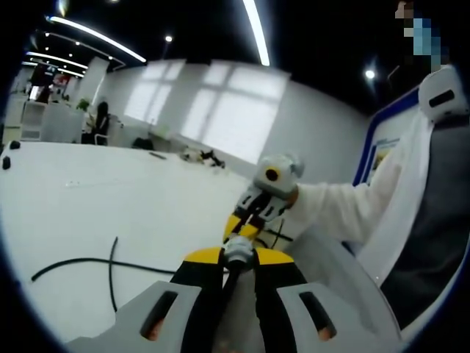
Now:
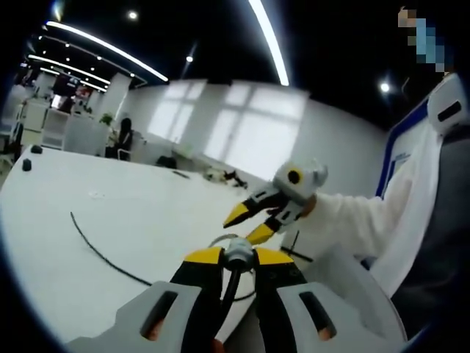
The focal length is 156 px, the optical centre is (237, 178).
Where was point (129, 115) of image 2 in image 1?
[106, 99]
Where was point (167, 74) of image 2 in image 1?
[145, 55]
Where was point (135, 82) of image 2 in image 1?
[113, 65]
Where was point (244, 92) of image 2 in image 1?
[224, 72]
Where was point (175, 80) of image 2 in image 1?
[153, 61]
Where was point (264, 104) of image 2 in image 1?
[243, 84]
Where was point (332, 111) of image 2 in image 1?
[313, 93]
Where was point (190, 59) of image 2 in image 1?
[169, 39]
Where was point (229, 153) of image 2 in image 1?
[206, 133]
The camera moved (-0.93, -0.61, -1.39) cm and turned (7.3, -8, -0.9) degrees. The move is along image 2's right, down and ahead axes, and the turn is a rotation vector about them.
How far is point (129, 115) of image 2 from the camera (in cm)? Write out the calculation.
Match in image 1: (106, 99)
Lens distortion: too large to triangulate
Depth ≈ 389.3 cm
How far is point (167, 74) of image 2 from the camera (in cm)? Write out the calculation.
Match in image 1: (145, 55)
Lens distortion: too large to triangulate
Depth ≈ 332.5 cm
